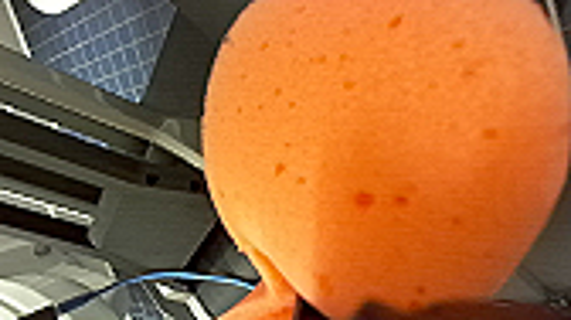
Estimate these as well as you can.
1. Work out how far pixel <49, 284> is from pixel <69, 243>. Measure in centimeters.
46.1 cm
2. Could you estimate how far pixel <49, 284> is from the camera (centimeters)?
57.6 cm
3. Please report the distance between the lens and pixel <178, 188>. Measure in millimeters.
221 mm
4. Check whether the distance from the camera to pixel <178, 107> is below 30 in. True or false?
true
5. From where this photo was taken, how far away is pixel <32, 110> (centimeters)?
21.6 cm
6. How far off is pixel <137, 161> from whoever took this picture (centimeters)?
22.0 cm
